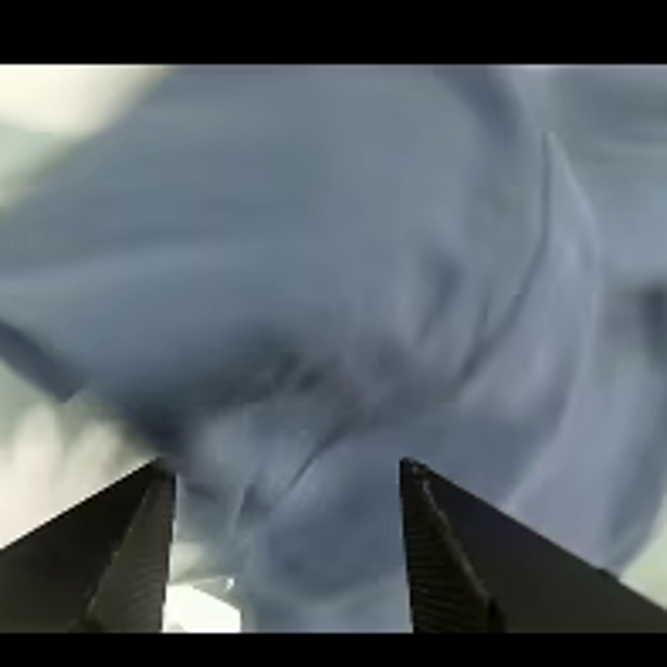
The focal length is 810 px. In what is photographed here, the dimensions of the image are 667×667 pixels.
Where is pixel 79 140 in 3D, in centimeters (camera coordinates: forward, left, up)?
(22.0, 6.9, 5.2)

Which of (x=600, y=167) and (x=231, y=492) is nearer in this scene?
(x=231, y=492)

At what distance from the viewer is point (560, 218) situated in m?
0.381

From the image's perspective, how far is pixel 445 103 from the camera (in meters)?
0.314

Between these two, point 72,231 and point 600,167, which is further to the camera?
point 600,167

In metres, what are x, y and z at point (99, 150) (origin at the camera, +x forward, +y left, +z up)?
(0.225, 0.065, 0.051)

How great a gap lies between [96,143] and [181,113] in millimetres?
29

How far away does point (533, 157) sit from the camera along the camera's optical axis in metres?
0.357

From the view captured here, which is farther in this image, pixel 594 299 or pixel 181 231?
pixel 594 299

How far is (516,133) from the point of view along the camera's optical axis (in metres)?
0.346

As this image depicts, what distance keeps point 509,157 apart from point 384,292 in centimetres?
8.7

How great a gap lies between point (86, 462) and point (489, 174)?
20.0 centimetres

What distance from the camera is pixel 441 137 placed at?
0.316 metres

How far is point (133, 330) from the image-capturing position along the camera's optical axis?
0.242 meters

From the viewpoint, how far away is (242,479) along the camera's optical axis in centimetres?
28.4

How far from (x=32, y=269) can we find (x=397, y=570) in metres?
0.215

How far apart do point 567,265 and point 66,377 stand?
25.2 cm

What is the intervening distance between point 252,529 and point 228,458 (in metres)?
0.033

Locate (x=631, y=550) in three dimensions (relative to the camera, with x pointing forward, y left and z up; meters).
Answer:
(0.509, -0.185, -0.135)

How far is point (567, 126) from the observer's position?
0.369 meters

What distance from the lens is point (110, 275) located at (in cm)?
23.4
